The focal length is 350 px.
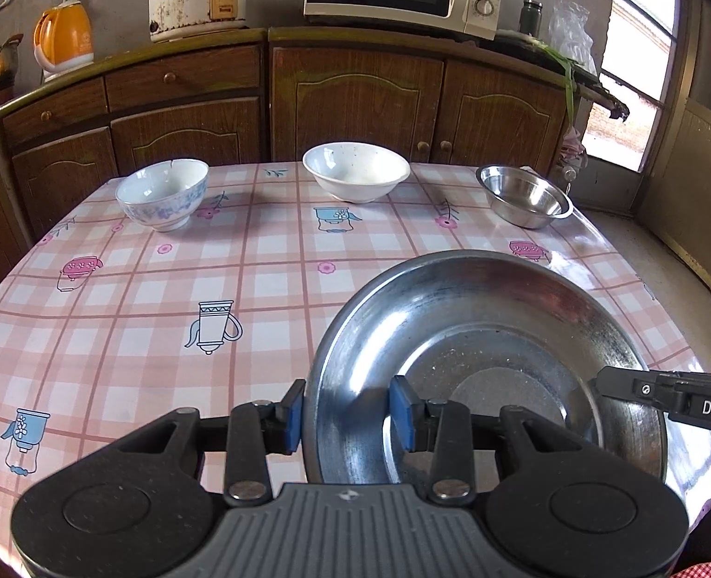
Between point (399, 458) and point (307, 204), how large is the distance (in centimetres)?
38.8

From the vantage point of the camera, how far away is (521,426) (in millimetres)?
82

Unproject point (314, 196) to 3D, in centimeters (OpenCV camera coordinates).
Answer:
(-5.9, -13.5, 49.1)

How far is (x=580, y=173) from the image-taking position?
159.2 centimetres

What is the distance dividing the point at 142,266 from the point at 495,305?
37.2cm

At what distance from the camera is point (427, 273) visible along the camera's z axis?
190mm

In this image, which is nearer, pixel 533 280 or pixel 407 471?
pixel 407 471

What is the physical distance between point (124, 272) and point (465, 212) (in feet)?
1.573

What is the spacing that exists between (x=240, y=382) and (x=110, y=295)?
19.8cm

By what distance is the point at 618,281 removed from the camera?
0.406 meters

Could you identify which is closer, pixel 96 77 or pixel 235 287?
pixel 235 287

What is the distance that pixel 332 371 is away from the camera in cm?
14.7

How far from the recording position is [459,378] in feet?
0.588

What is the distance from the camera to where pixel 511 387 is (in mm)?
177

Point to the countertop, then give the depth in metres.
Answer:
(131, 56), 0.504 metres

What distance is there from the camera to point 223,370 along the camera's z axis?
27.0cm

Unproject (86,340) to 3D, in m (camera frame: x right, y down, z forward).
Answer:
(-0.269, 0.047, 0.266)

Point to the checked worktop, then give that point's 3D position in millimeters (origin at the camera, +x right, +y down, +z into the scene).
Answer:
[136,316], at (-222, 25, 299)
